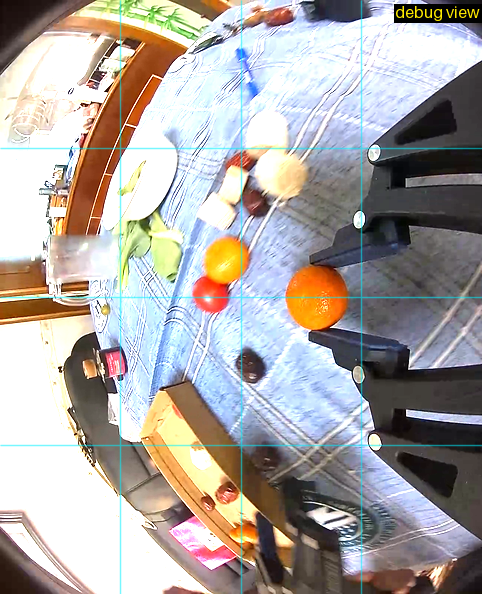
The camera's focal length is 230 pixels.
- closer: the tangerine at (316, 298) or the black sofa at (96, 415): tangerine
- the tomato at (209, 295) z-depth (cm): 18.1
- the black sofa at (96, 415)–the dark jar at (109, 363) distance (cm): 88.8
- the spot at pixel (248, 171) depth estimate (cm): 16.8
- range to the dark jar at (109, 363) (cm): 35.7
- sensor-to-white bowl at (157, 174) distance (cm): 21.0
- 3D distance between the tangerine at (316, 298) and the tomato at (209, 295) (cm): 10.2
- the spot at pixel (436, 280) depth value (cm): 10.0
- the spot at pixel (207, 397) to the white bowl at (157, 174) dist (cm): 25.6
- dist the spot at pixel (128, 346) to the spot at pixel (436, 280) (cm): 43.2
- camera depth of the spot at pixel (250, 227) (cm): 17.8
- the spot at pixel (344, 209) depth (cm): 13.1
